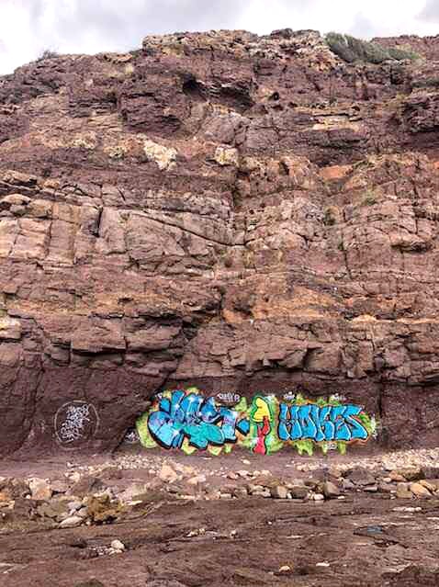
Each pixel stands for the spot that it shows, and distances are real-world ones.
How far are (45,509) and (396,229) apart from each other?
18270 millimetres

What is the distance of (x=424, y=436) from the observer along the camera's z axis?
18469 mm

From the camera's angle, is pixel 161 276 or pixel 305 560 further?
pixel 161 276

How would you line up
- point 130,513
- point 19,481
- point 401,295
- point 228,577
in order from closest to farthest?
point 228,577, point 130,513, point 19,481, point 401,295

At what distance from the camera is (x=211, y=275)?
2192 cm

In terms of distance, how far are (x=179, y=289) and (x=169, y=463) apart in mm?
7234

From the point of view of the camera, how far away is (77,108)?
2892 centimetres

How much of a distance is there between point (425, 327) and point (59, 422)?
1489 centimetres

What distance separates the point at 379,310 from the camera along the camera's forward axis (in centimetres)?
2023

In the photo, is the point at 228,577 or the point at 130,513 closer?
the point at 228,577

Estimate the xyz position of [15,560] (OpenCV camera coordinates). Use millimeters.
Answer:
(-3580, 4683, 8188)

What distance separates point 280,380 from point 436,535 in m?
10.2

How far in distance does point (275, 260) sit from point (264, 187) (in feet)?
18.1

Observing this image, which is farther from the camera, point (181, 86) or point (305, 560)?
point (181, 86)

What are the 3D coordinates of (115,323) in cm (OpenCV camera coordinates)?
(-410, 119, 1836)

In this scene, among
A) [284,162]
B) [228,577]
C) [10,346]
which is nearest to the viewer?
[228,577]

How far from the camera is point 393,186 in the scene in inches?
946

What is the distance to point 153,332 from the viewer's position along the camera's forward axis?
18719 mm

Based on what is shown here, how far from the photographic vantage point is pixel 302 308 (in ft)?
65.3

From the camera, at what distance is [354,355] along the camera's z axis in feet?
62.8

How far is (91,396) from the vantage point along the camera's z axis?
17500 mm

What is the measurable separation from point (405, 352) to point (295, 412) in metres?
5.25

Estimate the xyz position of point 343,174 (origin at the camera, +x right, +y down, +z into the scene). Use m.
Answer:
(7.14, -6.79, 26.80)
